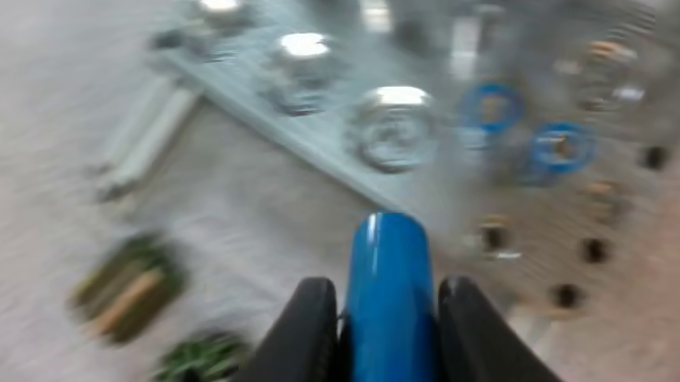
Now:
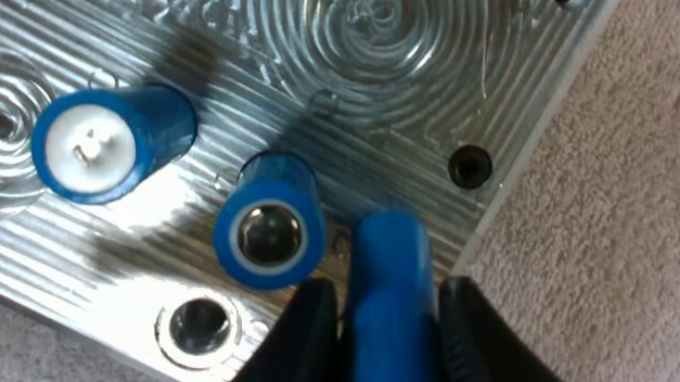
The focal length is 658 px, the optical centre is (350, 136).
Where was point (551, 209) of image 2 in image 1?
out of view
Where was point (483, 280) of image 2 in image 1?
[661, 267]
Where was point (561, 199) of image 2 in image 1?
out of view
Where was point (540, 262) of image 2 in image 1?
out of view
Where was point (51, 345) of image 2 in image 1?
hidden
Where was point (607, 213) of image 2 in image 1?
out of view
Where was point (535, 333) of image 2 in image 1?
out of view
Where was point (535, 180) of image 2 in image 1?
out of view
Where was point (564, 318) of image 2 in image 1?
out of view
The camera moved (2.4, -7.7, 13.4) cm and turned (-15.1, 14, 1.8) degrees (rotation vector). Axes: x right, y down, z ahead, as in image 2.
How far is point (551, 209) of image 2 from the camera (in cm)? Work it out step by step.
Match in image 1: out of view, so can't triangulate
Estimated depth ≈ 21.7 cm
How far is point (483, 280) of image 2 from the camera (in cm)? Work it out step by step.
Match in image 1: (661, 267)
Lens distortion: small
With the camera's turn undone = (661, 267) rotated by (15.1, -14, -1.8) degrees = (479, 81)
Parallax in y = 81 − 280 = -199 px
Pixels from centre = 81 − 136 = -55 px
Depth = (focal length × move down − pixels from centre × move ahead) ÷ parallax = (658 × (-7.7) − (-55) × 13.4) ÷ (-199) = (-5066.6 − (-737)) ÷ (-199) = -4329.6 ÷ (-199) = 21.8 cm
